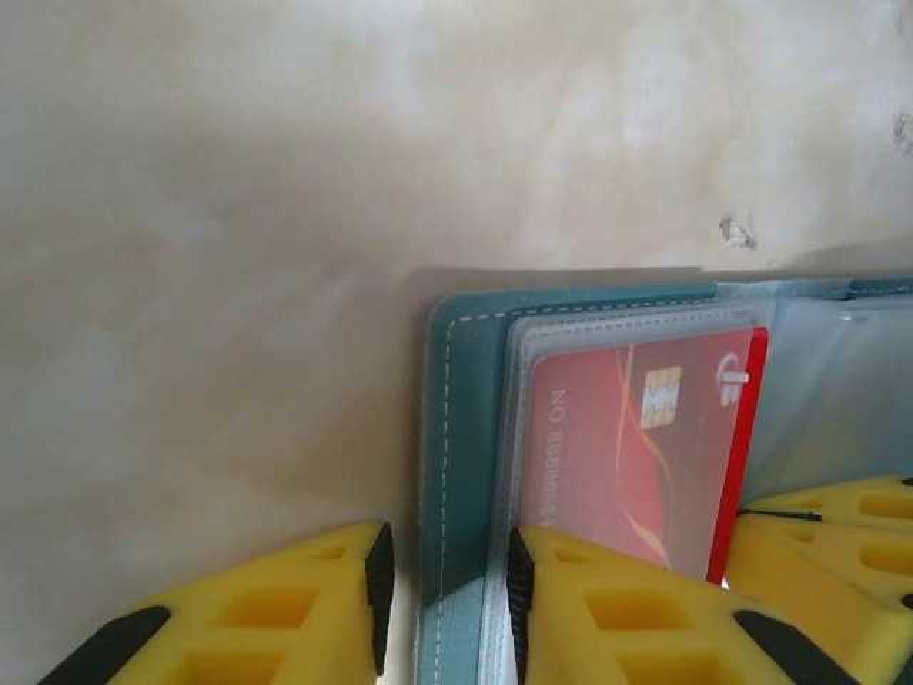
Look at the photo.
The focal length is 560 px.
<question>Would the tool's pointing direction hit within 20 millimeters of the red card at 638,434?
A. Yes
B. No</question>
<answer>B</answer>
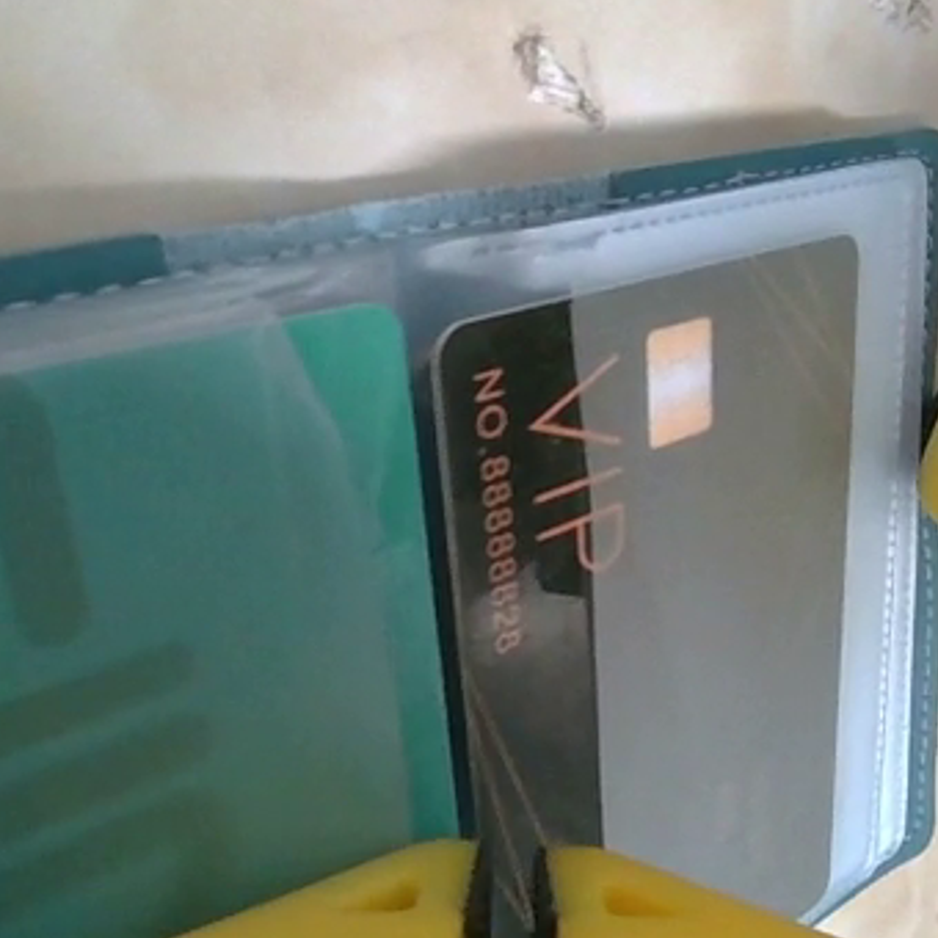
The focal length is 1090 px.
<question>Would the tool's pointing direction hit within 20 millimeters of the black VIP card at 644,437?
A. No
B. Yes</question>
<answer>A</answer>
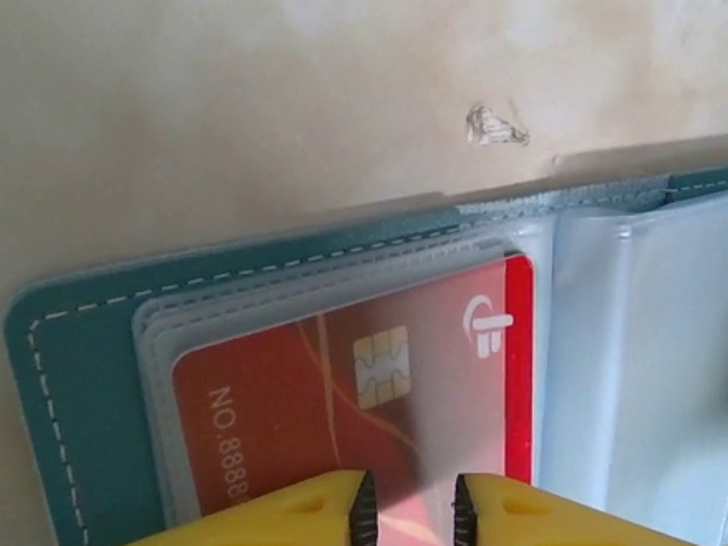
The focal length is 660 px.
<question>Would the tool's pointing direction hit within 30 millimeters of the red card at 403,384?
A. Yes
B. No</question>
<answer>A</answer>
